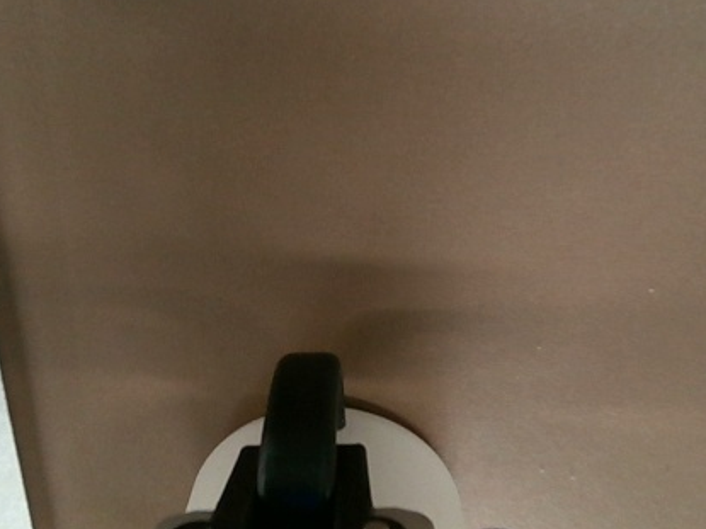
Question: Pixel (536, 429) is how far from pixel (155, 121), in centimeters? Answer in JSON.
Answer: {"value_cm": 15}

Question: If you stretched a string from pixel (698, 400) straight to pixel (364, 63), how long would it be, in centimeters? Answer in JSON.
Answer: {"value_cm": 14}

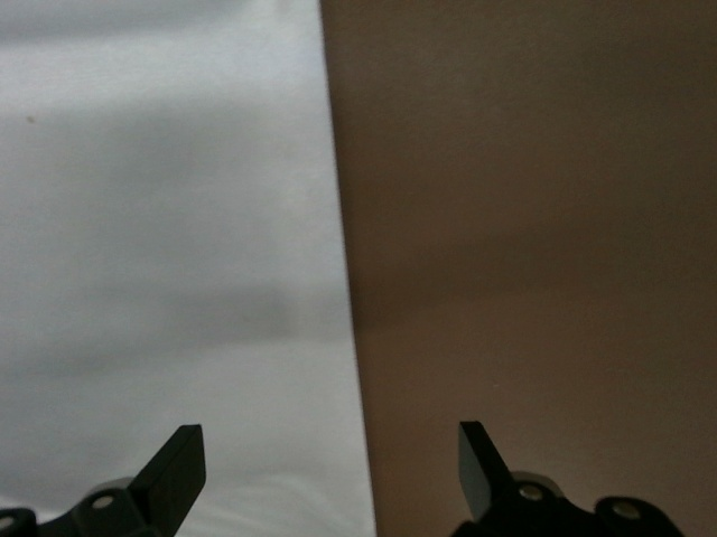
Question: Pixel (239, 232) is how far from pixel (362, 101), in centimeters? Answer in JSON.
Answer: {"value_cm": 10}

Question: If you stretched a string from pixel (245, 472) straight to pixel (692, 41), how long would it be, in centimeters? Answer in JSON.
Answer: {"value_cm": 38}

